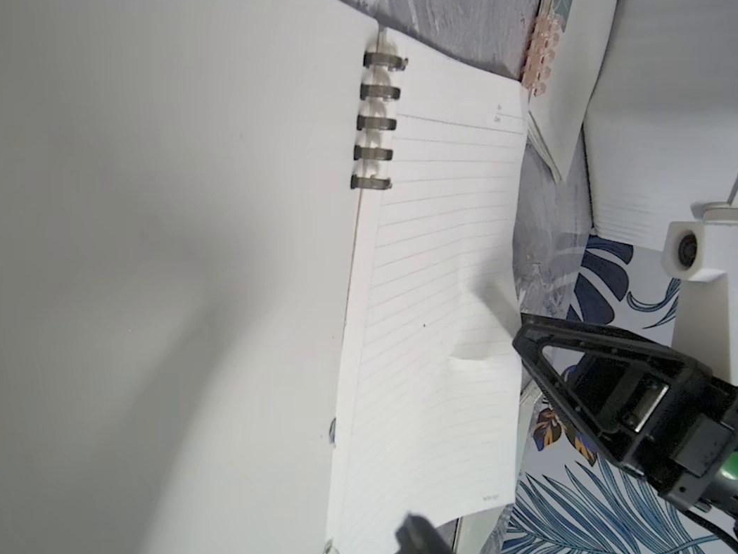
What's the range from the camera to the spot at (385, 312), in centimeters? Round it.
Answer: Close to 21 cm.
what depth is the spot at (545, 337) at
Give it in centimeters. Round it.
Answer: The camera is 33 cm from the spot at (545, 337).
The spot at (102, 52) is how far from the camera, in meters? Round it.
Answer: 0.09 m from the camera.
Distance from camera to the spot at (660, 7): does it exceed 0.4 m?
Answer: Yep
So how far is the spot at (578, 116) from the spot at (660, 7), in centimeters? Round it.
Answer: 12 cm
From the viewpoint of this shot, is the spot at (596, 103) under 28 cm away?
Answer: Nope
